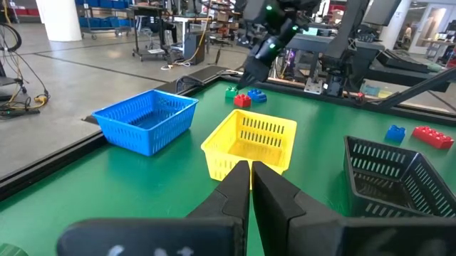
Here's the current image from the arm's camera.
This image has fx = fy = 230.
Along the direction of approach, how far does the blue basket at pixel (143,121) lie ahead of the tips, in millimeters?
373
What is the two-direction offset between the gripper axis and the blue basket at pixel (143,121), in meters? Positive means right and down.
(-0.197, 0.096)
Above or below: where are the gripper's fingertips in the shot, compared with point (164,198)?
above
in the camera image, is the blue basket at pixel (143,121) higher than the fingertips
yes
